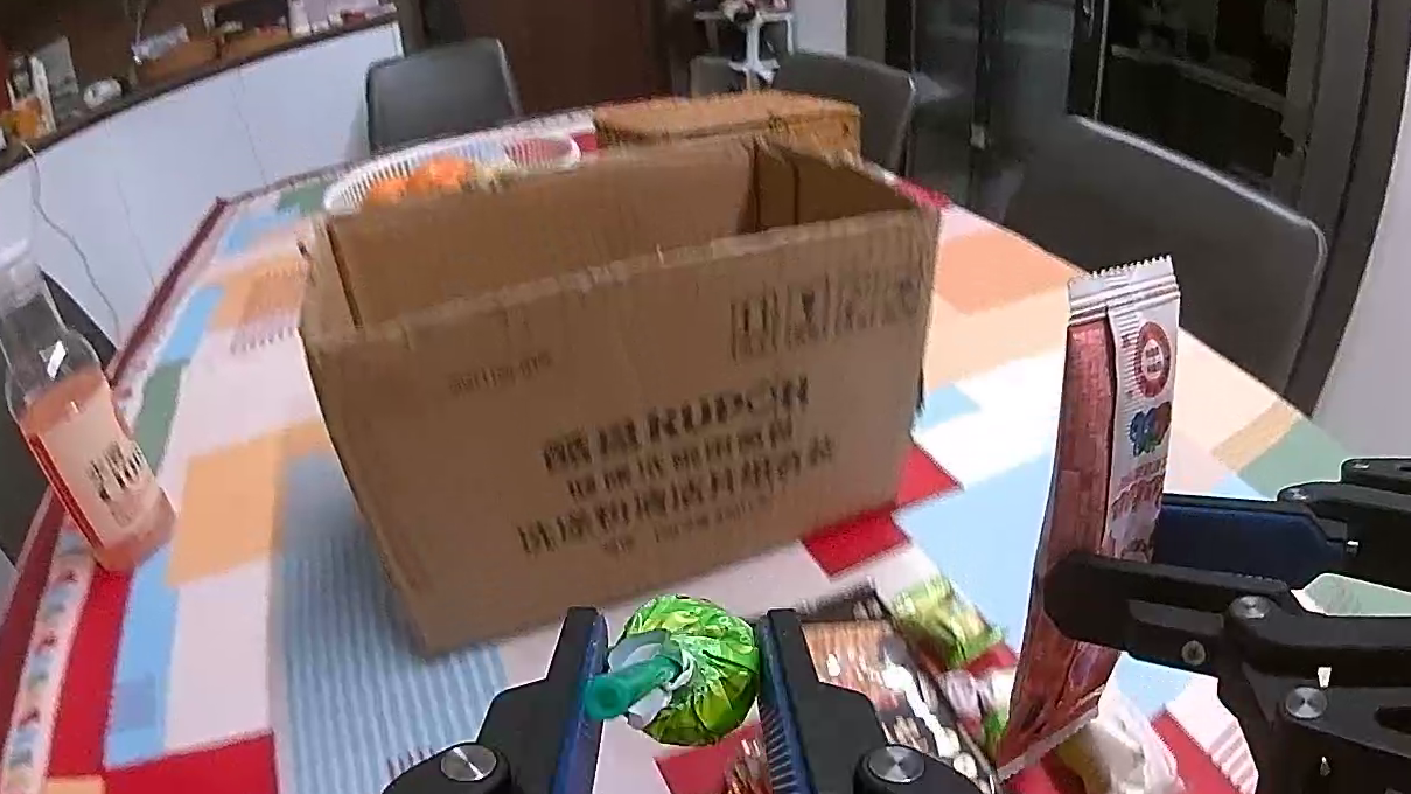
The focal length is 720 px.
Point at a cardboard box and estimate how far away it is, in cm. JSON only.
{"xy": [627, 374], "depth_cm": 23.6}
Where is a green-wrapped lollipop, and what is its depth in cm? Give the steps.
Location: (678, 674)
Edges: (654, 738), (703, 600)
Size in the image = √((703 - 654)² + (738 - 600)²) = 146 px
Physical size ≈ 2.4 cm
Distance from the camera = focal length × physical size / size in the image = 720 × 2.4 / 146 = 11.8 cm
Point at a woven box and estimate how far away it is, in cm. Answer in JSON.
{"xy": [821, 125], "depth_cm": 67.2}
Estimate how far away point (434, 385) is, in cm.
21.1
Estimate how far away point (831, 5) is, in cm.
184.1
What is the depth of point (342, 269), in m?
0.306
